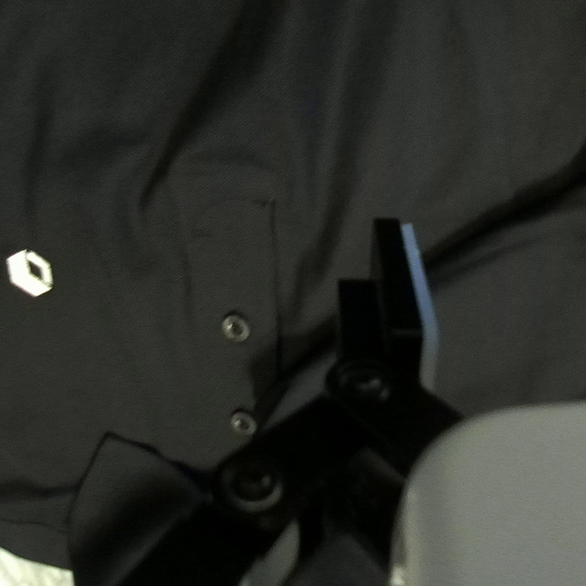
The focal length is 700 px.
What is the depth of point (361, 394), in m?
0.099
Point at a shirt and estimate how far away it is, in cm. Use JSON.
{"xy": [518, 54], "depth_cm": 21.3}
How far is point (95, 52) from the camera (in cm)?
24.4
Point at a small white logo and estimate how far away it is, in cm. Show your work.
Location: (30, 274)
Opposite edges: (24, 249), (35, 296)
Apparent size = √((35 - 24)² + (296 - 249)²) = 48 px
Real size ≈ 2.1 cm
Depth = focal length · real size / apparent size = 700 · 2.1 / 48 = 30.6 cm
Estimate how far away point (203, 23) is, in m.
0.230
